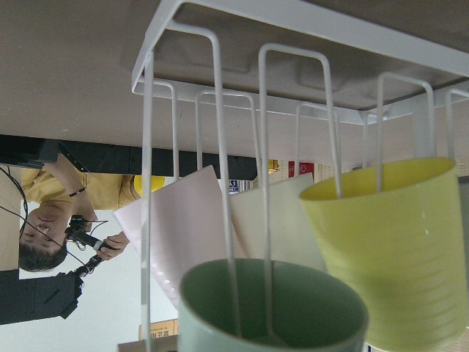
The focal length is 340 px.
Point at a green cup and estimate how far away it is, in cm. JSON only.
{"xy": [319, 314], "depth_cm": 16.0}
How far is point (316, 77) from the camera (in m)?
0.247
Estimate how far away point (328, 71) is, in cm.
18.9
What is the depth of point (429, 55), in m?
0.186
